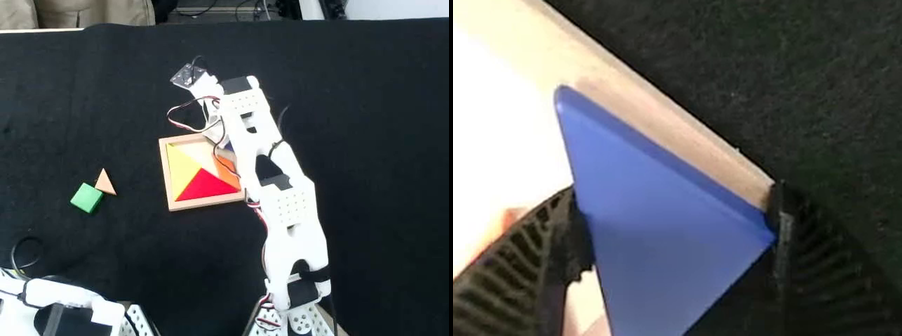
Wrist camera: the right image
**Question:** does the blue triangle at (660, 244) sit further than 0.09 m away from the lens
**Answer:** yes

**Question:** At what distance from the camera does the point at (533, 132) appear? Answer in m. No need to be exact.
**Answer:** 0.13

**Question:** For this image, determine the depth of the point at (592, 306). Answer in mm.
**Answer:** 151

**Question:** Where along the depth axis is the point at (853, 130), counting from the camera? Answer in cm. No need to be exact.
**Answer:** 13

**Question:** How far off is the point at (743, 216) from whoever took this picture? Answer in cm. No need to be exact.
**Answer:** 12

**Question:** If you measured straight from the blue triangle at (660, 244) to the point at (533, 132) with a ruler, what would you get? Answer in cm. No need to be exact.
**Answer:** 4

